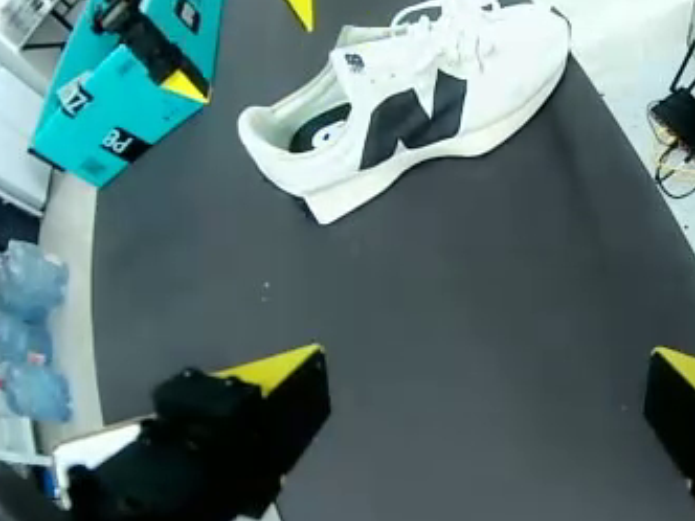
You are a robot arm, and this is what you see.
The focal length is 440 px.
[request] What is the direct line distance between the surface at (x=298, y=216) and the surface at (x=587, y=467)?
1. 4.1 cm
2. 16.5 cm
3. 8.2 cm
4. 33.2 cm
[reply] 4.
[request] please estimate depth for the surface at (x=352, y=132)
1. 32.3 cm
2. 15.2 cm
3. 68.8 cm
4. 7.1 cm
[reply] 1.
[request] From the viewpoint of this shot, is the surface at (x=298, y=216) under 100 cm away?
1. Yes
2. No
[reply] 1.
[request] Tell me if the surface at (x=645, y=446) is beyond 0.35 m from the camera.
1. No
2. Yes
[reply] 1.
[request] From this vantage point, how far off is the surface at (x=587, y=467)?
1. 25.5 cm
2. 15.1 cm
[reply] 1.
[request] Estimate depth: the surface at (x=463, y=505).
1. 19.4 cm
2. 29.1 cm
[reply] 2.
